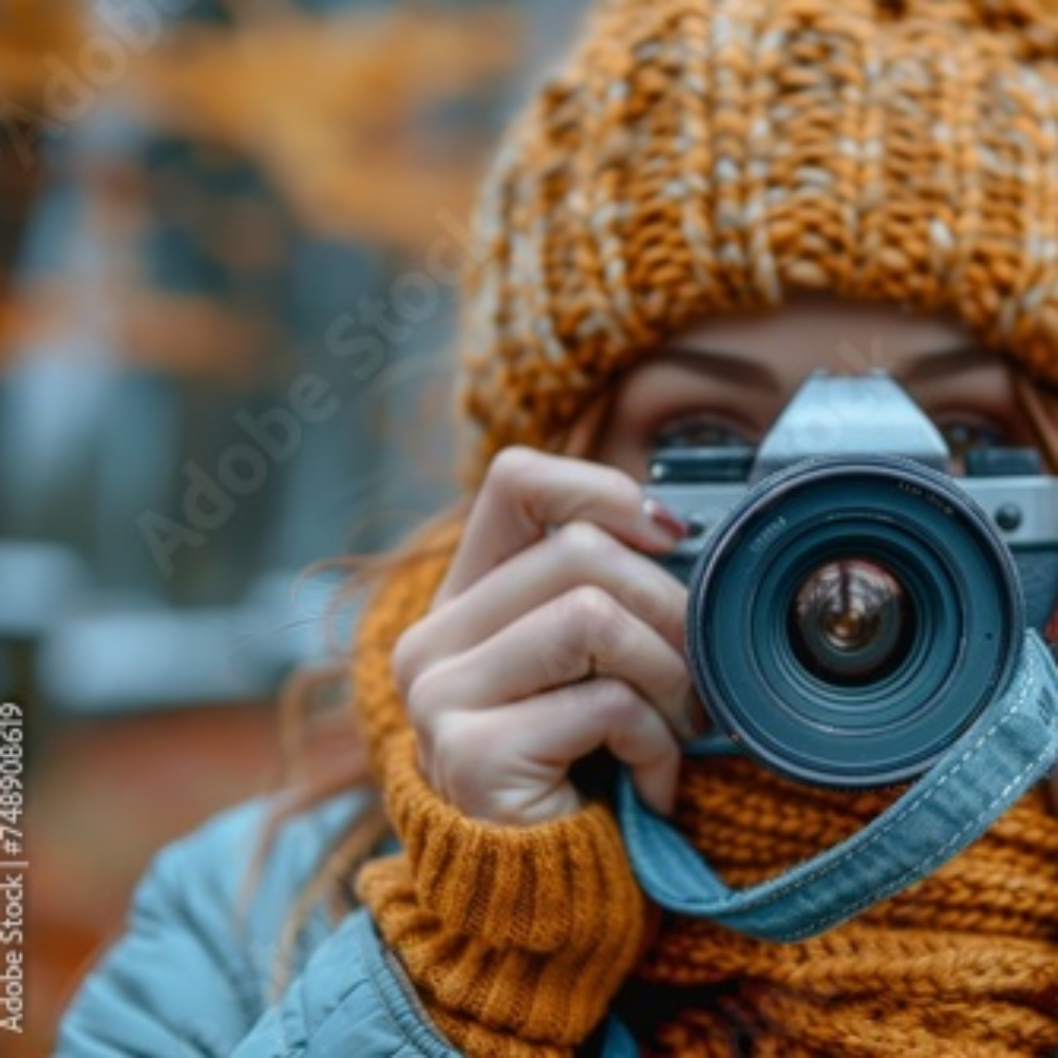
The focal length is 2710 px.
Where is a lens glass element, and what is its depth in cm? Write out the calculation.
Location: (850, 622)
Endpoints: (844, 685), (856, 559)
Size in the image = √((856 − 844)² + (685 − 559)²) = 127 px
True size ≈ 2.6 cm
Distance from the camera = focal length × true size ÷ size in the image = 2710 × 2.6 ÷ 127 = 55.5 cm
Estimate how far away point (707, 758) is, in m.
0.589
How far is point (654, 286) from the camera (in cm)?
62.5
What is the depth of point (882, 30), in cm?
65.6
